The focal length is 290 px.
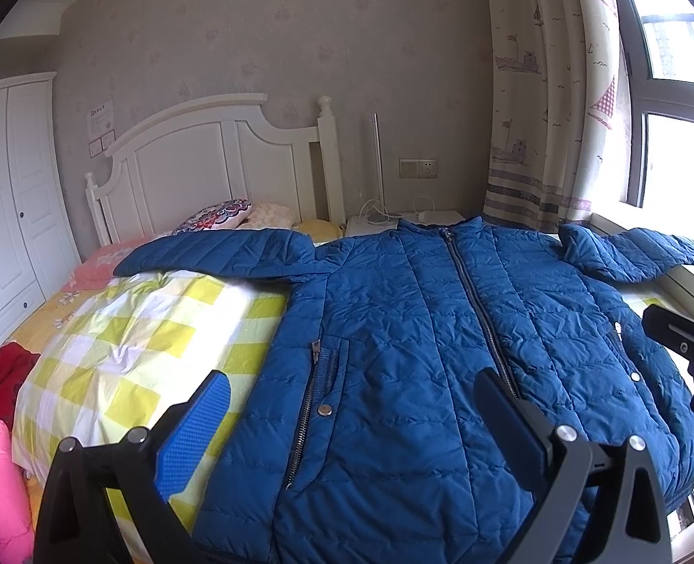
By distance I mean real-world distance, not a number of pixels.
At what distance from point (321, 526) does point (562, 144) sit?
96.1 cm

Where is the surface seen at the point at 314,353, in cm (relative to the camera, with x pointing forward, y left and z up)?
(28.4, 3.2, -7.1)

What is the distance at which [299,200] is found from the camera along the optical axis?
1257 mm

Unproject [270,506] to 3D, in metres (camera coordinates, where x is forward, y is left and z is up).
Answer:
(0.149, 0.052, -0.149)

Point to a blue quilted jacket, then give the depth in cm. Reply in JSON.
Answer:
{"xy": [425, 339], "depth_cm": 27.8}

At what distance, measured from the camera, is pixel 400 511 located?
13.9 centimetres

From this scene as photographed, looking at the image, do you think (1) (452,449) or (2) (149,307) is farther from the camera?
(2) (149,307)

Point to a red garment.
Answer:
(0, 377)

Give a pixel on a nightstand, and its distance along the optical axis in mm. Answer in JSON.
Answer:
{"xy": [360, 227], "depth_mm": 1177}

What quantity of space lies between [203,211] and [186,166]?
11.50 inches

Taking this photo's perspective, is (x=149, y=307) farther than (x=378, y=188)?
No

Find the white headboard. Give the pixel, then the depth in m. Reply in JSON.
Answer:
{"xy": [200, 151], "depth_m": 1.145}

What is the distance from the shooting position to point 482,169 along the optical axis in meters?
1.178

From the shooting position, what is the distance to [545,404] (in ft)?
0.591

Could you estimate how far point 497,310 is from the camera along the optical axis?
0.303 meters

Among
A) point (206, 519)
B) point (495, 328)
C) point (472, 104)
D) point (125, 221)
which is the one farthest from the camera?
point (125, 221)

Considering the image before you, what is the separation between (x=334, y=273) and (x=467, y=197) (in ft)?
3.470

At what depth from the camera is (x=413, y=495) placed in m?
0.146

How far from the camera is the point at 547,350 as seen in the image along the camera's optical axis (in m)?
0.235

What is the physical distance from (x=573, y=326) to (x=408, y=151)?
1100 mm

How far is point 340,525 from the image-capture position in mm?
136
